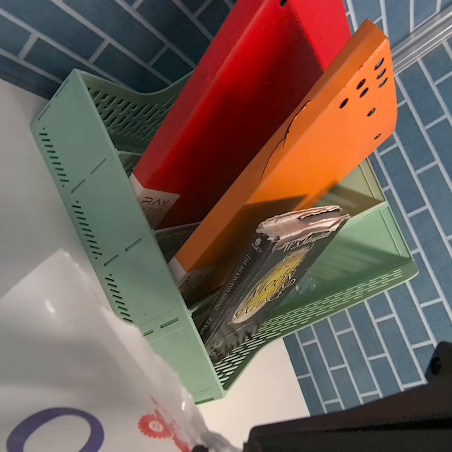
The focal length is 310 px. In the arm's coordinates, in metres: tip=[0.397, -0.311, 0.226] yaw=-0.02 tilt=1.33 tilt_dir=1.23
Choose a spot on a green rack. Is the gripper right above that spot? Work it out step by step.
Green rack: at (96, 121)
Going straight down, the gripper lands at: (225, 448)
Offset right in the image ≈ -0.046 m
Offset up in the image ≈ 0.264 m
Image right, in the arm's axes = (cos(yaw), sin(yaw)) = (cos(-0.02), sin(-0.02)) = (1.000, -0.020)
Image up, in the arm's axes = (-sin(yaw), cos(yaw)) = (0.020, 1.000)
Move = offset right × image right + offset up × image up = -0.046 × (1.000, -0.020) + 0.264 × (0.020, 1.000) = (-0.041, 0.265) m
Target = tip + move = (0.397, -0.311) + (-0.041, 0.265) = (0.356, -0.046) m
Distance to move = √((-0.041)² + 0.265²) = 0.268 m
Lined up (within 0.02 m)? 0.268 ≥ 0.02, so no
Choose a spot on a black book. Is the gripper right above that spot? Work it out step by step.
Black book: at (290, 240)
Going straight down, the gripper lands at: (225, 448)
Offset right in the image ≈ 0.091 m
Offset up in the image ≈ 0.158 m
Image right, in the arm's axes = (cos(yaw), sin(yaw)) = (cos(-0.02), sin(-0.02)) = (1.000, -0.020)
Image up, in the arm's axes = (-sin(yaw), cos(yaw)) = (0.020, 1.000)
Move = offset right × image right + offset up × image up = 0.091 × (1.000, -0.020) + 0.158 × (0.020, 1.000) = (0.094, 0.156) m
Target = tip + move = (0.397, -0.311) + (0.094, 0.156) = (0.491, -0.155) m
Distance to move = √(0.094² + 0.156²) = 0.182 m
Lined up (within 0.02 m)? 0.182 ≥ 0.02, so no
